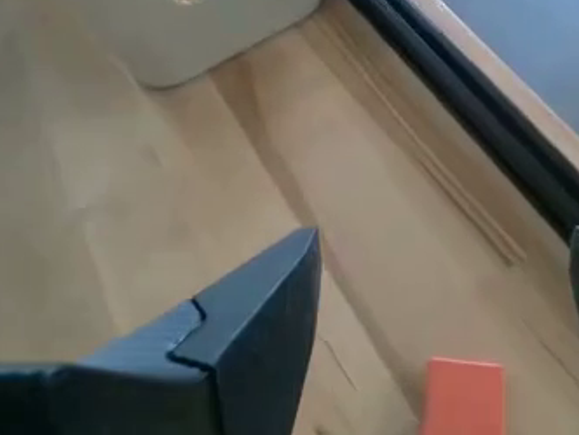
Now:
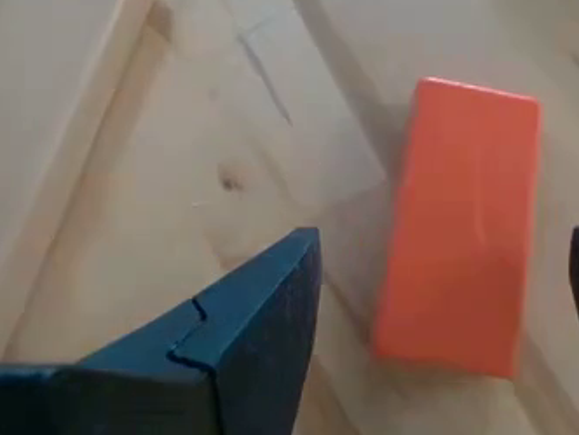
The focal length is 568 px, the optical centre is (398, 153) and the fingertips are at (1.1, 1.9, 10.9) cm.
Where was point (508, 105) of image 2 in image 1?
[484, 371]
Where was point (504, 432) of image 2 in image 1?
out of view
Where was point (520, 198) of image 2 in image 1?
out of view
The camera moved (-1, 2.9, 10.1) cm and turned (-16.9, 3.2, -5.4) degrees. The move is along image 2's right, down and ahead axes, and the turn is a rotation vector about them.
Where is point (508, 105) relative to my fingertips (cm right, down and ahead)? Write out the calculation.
In image 1: (484, 371)
Lens distortion: small
Corrected for the turn = (484, 371) rotated by (16.9, -3.2, 5.4) degrees = (435, 198)
Disparity in y = 198 - 105 = 93 px
Pixels from centre = 198 - 153 = 45 px
Depth = (focal length * move down - pixels from centre * move ahead) / disparity = (568 * 2.9 - 45 * 10.1) / 93 = (1647.2 - 454.5) / 93 = 1192.7 / 93 = 12.8 cm
Right of the camera = (x - centre x) * depth / focal length = (508 - 398) * 12.8 / 568 = 2.5 cm
Down from the camera = (y - centre y) * depth / focal length = (105 - 153) * 12.8 / 568 = -1.1 cm
Offset = (right, down, depth) - fingertips = (2.5, -1.1, 12.8) - (1.1, 1.9, 10.9) = (1.4, -3.0, 1.9) cm
Between the fingers? no
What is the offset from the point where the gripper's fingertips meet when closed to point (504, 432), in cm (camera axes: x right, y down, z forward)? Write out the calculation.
In image 1: out of view, so can't triangulate
Depth ~ 12.2 cm
Right of the camera = (x - centre x) * depth / focal length = (504 - 398) * 12.2 / 568 = 2.3 cm
Down from the camera = (y - centre y) * depth / focal length = (432 - 153) * 12.2 / 568 = 6.0 cm
Offset = (right, down, depth) - fingertips = (2.3, 6.0, 12.2) - (1.1, 1.9, 10.9) = (1.2, 4.1, 1.3) cm
Between the fingers? no
